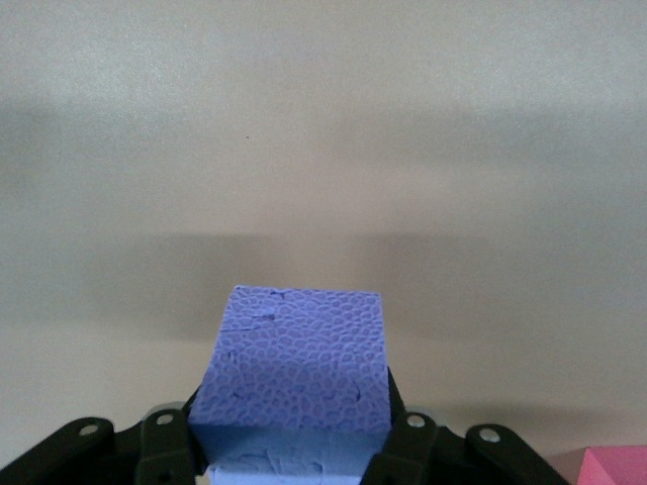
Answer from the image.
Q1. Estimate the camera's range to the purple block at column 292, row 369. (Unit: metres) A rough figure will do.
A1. 0.12

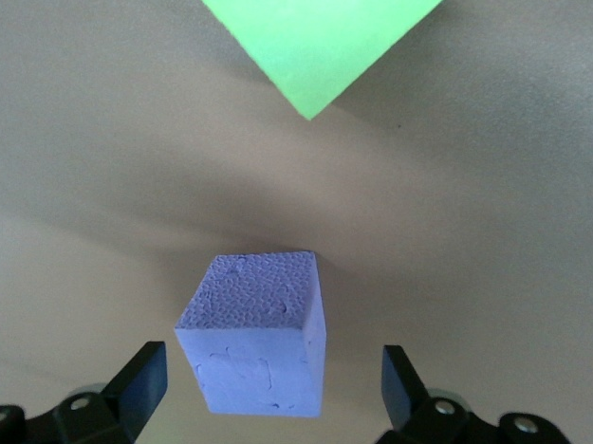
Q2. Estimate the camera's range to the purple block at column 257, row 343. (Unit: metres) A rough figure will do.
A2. 0.16

